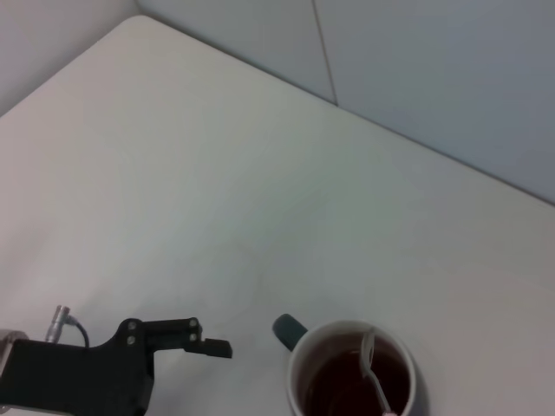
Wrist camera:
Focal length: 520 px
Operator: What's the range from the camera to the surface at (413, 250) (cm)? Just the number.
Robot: 45.7
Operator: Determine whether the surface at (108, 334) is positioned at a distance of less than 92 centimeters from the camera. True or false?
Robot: True
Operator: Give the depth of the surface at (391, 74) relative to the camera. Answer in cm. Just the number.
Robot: 46.0
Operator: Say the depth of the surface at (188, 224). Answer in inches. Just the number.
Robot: 21.0
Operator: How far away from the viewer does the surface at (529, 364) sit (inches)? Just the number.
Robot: 15.1
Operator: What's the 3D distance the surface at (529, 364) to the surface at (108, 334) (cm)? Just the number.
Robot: 35.2
